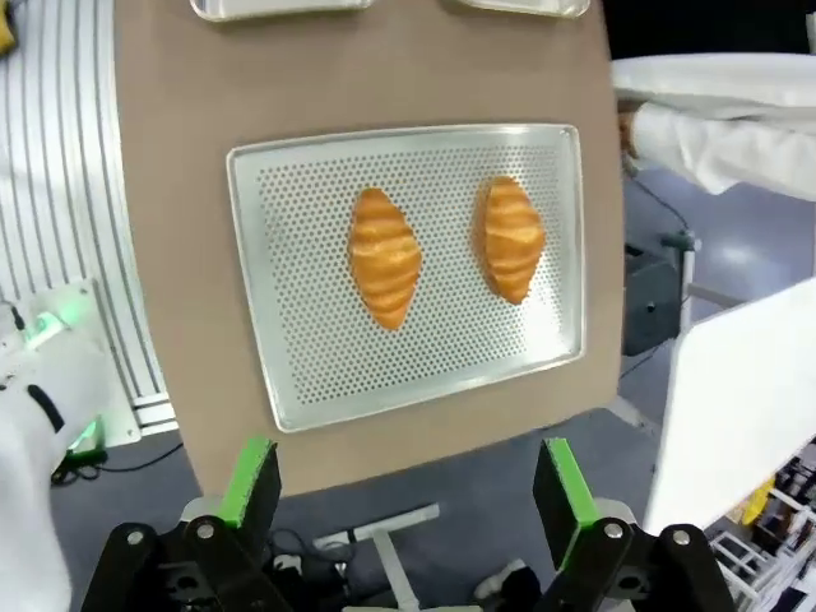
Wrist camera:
Prompt: If the golden croissant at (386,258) rested centered on top of the perforated metal tray at (333,366), would it hide the perforated metal tray at (333,366) from a camera looking straight down?
Response: No

Prompt: To describe the perforated metal tray at (333,366) compared to the golden croissant in real life, which word is inaccurate, bigger or smaller?
Response: Smaller

